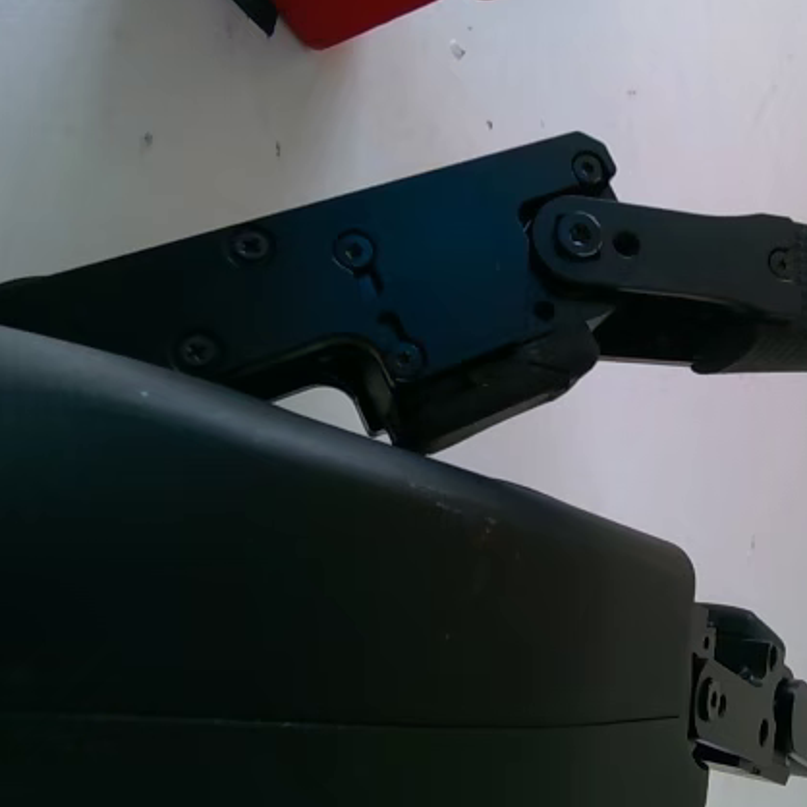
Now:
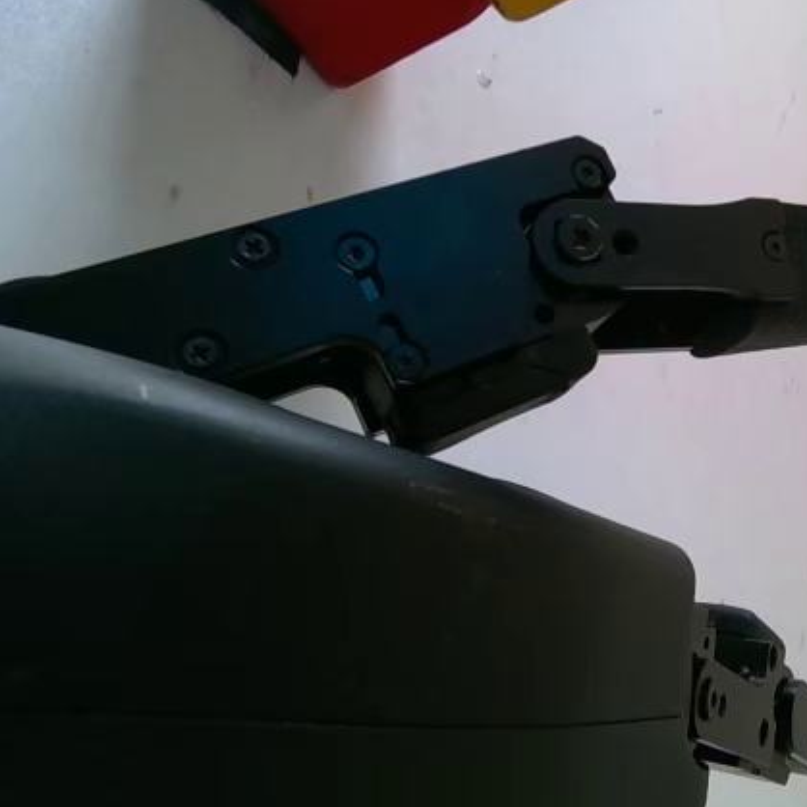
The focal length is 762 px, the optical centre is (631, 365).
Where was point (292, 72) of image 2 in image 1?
[268, 31]
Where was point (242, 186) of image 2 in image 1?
[214, 138]
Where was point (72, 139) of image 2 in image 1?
[52, 82]
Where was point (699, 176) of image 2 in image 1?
[671, 160]
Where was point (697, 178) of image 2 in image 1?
[669, 161]
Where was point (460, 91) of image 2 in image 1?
[434, 61]
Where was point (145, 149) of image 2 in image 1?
[122, 96]
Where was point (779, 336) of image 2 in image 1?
on the gripper
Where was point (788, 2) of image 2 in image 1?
out of view
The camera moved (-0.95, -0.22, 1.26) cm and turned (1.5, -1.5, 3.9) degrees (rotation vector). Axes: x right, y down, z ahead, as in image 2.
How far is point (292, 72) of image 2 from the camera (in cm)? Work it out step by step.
Same point in image 1: (268, 31)
Lens distortion: small
With the camera's turn undone = (268, 31) rotated by (-1.5, 1.5, -3.9) degrees = (275, 83)
Shift in x = 275 − 292 = -17 px
Pixels from centre = 275 − 631 = -356 px
Depth = (focal length × move right − pixels from centre × move ahead) / shift = (762 × (-0.95) − (-356) × 1.26) / (-17) = (-723.9 − (-448.56)) / (-17) = -275.34 / (-17) = 16.2 cm
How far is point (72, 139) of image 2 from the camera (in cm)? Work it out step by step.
Same point in image 1: (52, 82)
Lens distortion: too large to triangulate
Depth ≈ 12.2 cm
